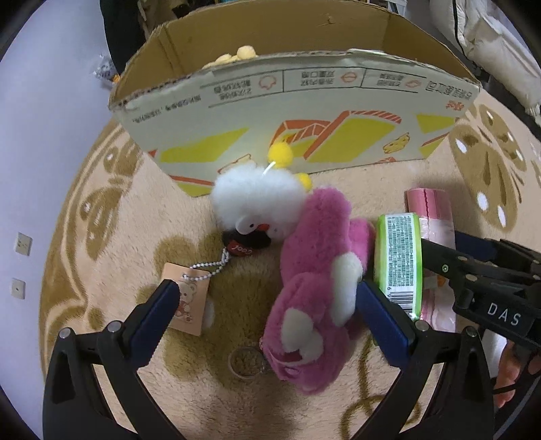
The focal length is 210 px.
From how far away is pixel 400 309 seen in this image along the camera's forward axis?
0.071 m

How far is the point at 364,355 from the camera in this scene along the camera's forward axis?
4.52 inches

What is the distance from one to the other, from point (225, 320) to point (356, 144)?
15.6cm

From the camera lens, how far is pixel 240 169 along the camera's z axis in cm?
12.0

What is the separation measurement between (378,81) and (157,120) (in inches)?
4.40

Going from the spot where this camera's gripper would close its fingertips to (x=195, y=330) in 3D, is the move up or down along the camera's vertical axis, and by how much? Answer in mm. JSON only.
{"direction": "down", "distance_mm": 45}

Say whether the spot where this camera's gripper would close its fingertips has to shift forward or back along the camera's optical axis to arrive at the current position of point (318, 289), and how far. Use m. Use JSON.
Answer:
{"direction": "back", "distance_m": 0.040}

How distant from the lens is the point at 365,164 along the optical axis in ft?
0.543

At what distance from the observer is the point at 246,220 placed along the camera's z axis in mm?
115

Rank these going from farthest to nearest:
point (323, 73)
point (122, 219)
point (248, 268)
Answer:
1. point (122, 219)
2. point (248, 268)
3. point (323, 73)

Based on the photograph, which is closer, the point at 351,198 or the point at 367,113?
the point at 367,113

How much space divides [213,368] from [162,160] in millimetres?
146

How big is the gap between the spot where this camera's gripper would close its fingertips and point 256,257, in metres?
0.021

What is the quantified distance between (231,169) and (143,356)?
4.32 inches

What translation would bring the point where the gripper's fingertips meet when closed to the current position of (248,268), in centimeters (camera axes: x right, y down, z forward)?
(-1.4, -0.1, 1.6)

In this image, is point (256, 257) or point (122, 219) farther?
point (122, 219)

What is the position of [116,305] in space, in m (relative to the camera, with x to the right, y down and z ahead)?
(-0.137, 0.076, 0.142)

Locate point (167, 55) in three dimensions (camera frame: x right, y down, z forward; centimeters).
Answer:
(-9.2, -15.1, 12.9)

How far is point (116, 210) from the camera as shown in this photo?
17.6 cm

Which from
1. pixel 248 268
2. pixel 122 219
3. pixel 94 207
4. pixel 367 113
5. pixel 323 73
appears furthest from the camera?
pixel 94 207

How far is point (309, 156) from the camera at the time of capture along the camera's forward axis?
5.59 inches

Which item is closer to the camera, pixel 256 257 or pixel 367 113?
pixel 367 113

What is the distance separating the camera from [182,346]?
128mm

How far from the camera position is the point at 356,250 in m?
0.110

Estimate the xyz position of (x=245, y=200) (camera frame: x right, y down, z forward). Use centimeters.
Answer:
(-1.2, -1.1, 11.2)

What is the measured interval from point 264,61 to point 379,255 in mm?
112

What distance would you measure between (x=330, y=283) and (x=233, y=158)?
0.309ft
